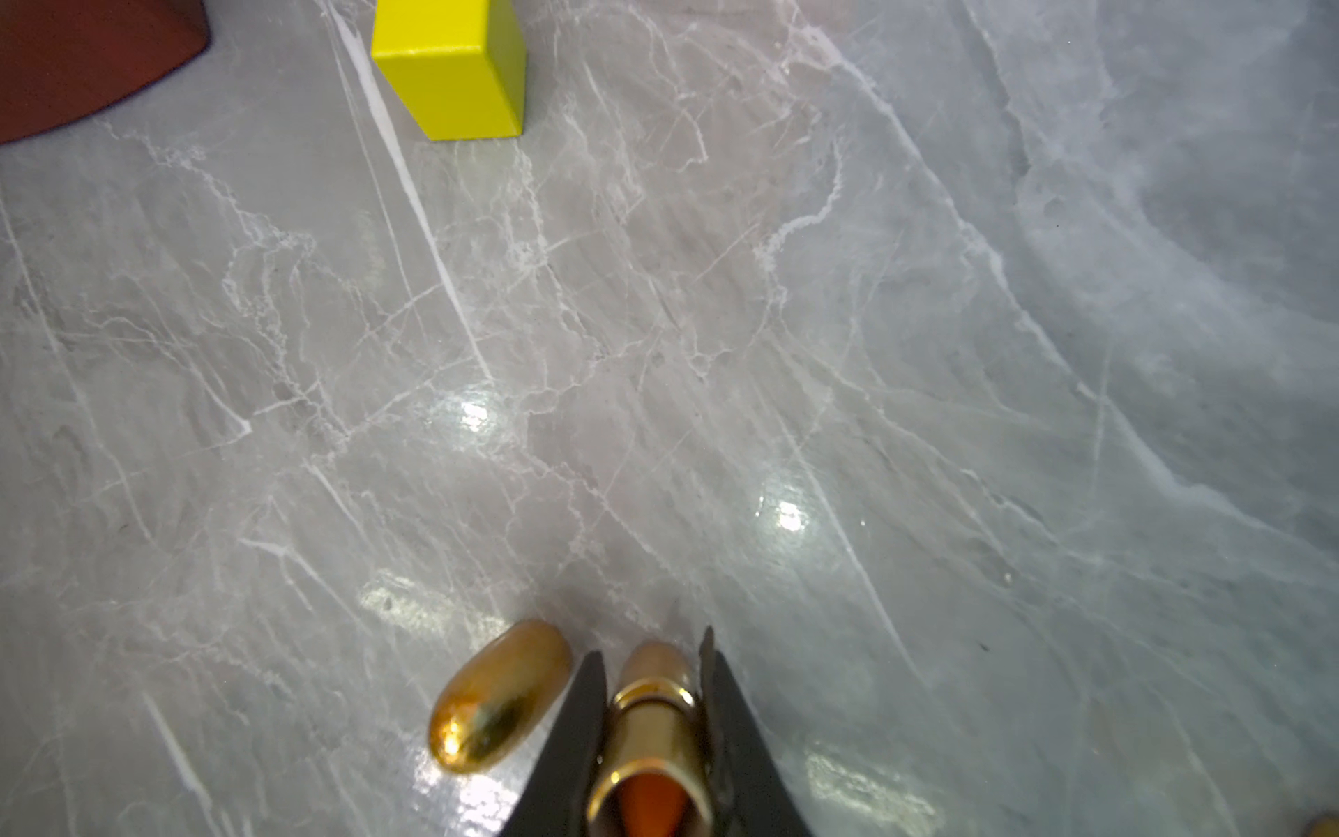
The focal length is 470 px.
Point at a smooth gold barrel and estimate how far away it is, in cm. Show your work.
Location: (504, 687)
Edge pixels: (466, 663), (531, 729)
Size in the image = sqrt((531 - 466)^2 + (729 - 663)^2) = 93 px
True size ≈ 1.8 cm
Depth = focal length * true size / size in the image = 470 * 1.8 / 93 = 9.1 cm
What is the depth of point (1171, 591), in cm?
11.3
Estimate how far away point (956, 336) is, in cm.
12.7
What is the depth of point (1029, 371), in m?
0.124
